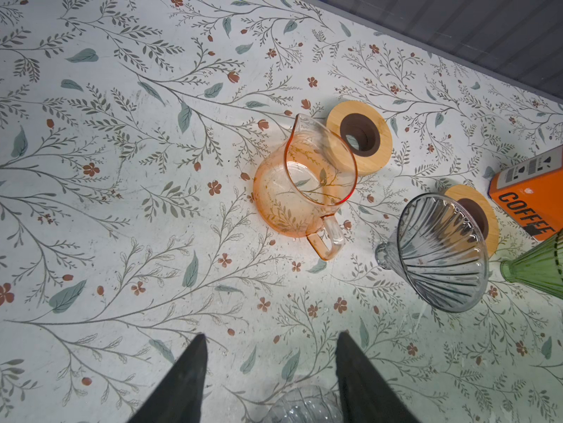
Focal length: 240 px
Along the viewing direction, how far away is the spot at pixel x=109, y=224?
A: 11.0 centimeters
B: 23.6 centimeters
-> B
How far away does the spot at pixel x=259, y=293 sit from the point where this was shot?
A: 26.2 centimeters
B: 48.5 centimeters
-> A
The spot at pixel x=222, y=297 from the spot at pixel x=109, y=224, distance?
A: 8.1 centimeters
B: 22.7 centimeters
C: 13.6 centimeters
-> C
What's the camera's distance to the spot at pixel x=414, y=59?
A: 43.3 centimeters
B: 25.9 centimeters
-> A
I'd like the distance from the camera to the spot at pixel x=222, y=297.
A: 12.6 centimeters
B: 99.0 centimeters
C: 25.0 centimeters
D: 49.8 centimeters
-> C
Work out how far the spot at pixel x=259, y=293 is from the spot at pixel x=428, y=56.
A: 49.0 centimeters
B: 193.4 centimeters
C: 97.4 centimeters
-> A
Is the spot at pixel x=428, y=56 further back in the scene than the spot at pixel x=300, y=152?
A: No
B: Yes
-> B
